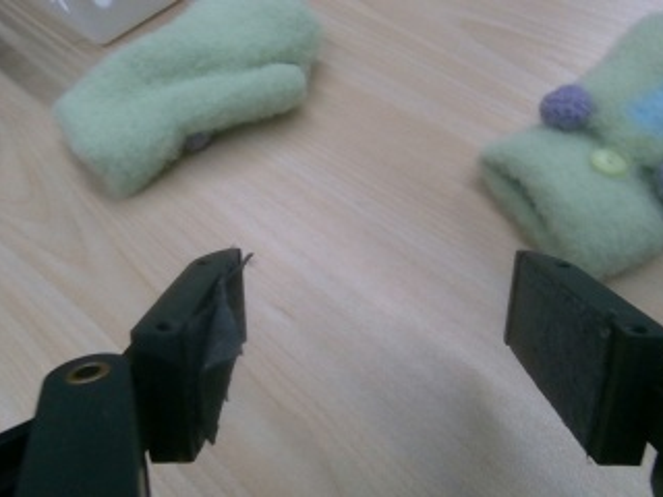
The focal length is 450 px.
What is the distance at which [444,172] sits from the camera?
6.61 inches

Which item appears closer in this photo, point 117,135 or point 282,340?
point 282,340

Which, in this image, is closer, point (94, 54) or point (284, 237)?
point (284, 237)

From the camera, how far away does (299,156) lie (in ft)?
0.59

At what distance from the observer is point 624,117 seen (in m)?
0.14

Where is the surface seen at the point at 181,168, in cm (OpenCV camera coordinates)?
(-6.1, -3.2, 18.3)

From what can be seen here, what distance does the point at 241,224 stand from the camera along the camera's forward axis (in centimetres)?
16.5

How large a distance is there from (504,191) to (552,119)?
28 mm

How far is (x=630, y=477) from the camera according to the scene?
4.00 inches

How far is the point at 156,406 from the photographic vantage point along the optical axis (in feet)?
0.22

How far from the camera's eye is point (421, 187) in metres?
0.17

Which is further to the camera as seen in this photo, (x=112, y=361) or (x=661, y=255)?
(x=661, y=255)

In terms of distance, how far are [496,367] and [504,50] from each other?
0.15 metres

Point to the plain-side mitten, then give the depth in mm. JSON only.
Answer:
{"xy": [185, 94], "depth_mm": 175}

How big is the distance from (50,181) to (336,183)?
0.12 metres

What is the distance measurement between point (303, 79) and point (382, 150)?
1.71 inches

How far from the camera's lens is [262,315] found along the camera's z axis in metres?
0.15

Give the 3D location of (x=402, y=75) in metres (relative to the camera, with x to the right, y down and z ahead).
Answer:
(0.032, -0.077, 0.199)
